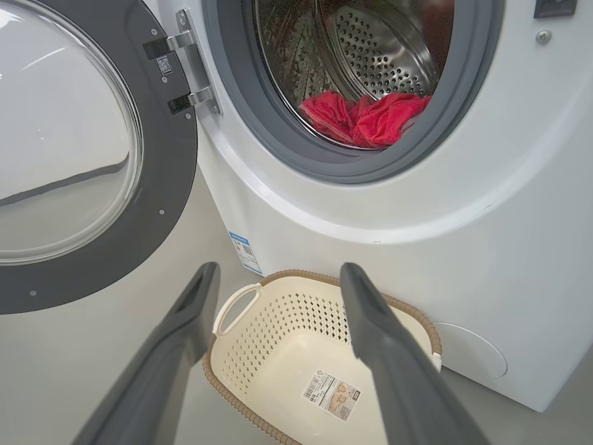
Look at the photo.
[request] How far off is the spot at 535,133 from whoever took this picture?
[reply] Looks like 23.2 cm.
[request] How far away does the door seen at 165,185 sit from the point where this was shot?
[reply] Looks like 44.8 cm.
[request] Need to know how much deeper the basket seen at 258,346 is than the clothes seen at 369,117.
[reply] Something like 11.0 cm.
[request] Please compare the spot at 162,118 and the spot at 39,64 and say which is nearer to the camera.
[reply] Looks like the spot at 39,64.
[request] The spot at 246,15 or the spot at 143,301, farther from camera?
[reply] The spot at 143,301 is more distant.
